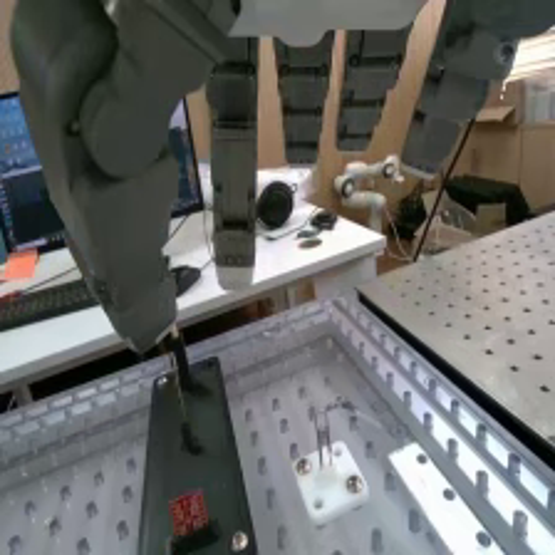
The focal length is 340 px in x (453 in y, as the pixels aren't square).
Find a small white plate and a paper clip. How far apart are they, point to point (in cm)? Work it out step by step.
Small white plate: pixel (333, 496), depth ~ 20.9 cm
Paper clip: pixel (325, 437), depth ~ 25.7 cm
Offset across the image ~ 1.1 cm
Depth offset = 25.7 - 20.9 = 4.8 cm
Total distance = sqrt(offset across the image**2 + depth offset**2) = sqrt(1.1**2 + 4.8**2) = 4.9 cm
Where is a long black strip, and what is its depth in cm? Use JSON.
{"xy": [189, 447], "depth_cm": 26.4}
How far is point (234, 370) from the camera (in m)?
0.352
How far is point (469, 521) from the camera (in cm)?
18.9
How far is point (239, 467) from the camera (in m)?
0.241
